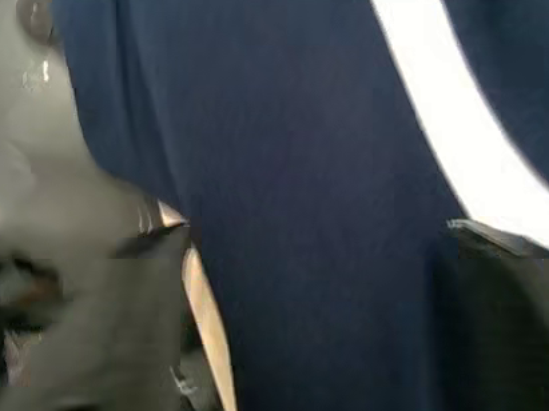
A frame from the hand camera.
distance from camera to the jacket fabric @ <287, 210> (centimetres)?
10.1 cm.
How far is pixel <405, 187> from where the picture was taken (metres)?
0.102 m.
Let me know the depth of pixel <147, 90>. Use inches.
4.5 in.
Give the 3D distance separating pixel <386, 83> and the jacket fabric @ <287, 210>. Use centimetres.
3.3 cm.
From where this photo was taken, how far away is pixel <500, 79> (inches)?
4.0 in.
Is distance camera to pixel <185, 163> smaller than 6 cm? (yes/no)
No.
